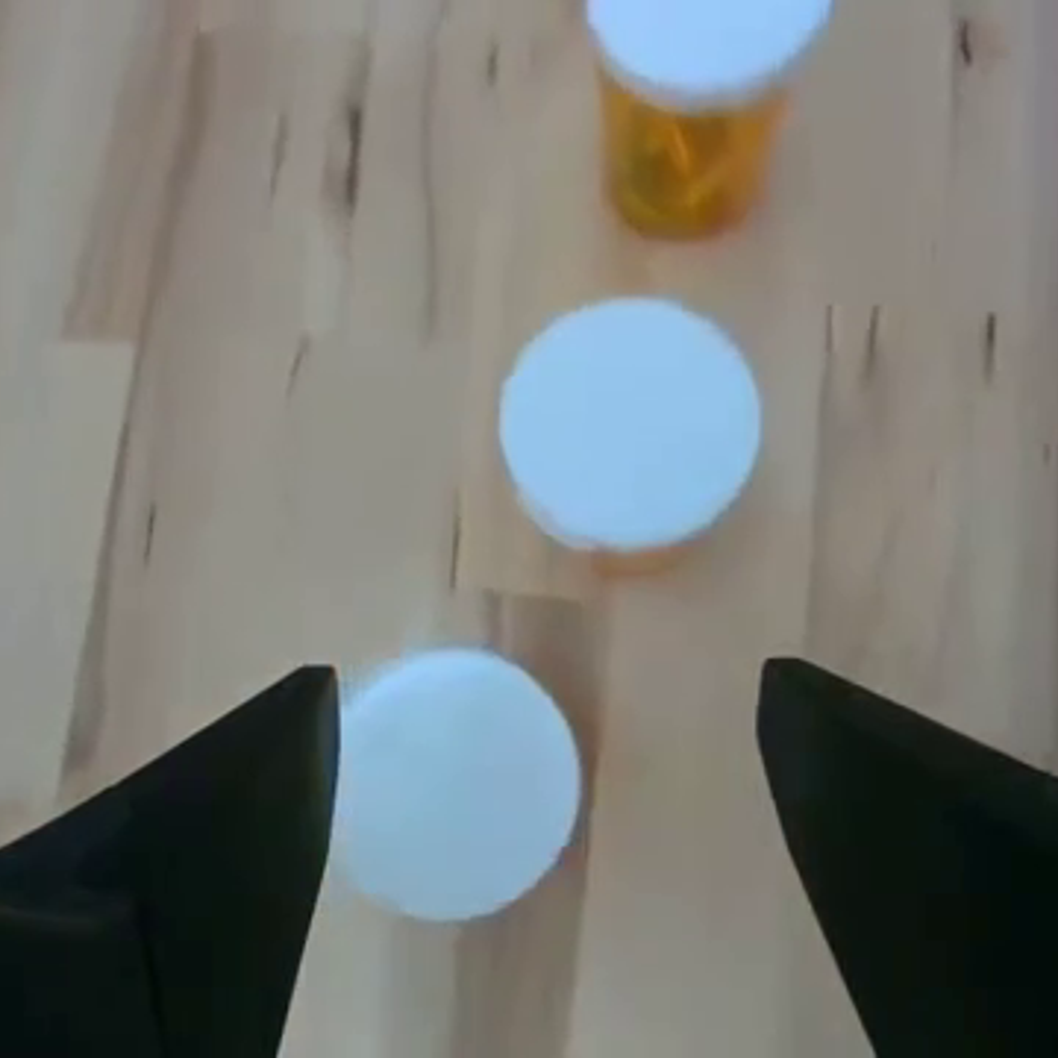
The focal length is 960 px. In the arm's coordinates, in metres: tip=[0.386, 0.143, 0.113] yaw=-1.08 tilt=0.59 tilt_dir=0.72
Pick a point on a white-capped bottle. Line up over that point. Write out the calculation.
White-capped bottle: at (454, 783)
Where the gripper would land: (564, 720)
Gap right in the image ≈ -0.018 m
Gap up in the image ≈ -0.011 m
Image right, in the arm's axes = (cos(yaw), sin(yaw)) = (cos(-1.08), sin(-1.08)) = (0.471, -0.882)
Image up, in the arm's axes = (-sin(yaw), cos(yaw)) = (0.882, 0.471)
Move = gap right × image right + gap up × image up = -0.018 × (0.471, -0.882) + (-0.011) × (0.882, 0.471) = (-0.018, 0.011) m
Target = tip + move = (0.386, 0.143) + (-0.018, 0.011) = (0.368, 0.154) m
Length of the move = √((-0.018)² + 0.011²) = 0.021 m
Lined up before the move (within 0.02 m)? 0.021 ≥ 0.02, so no
